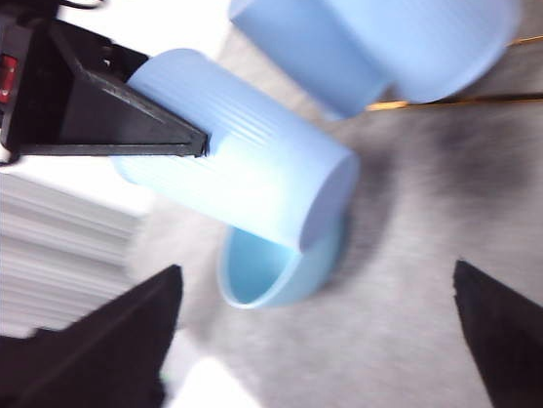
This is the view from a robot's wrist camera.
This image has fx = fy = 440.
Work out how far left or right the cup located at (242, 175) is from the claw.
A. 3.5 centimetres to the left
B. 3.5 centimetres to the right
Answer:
A
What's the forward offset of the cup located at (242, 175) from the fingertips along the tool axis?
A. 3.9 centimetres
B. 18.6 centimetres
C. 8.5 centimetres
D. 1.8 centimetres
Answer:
C
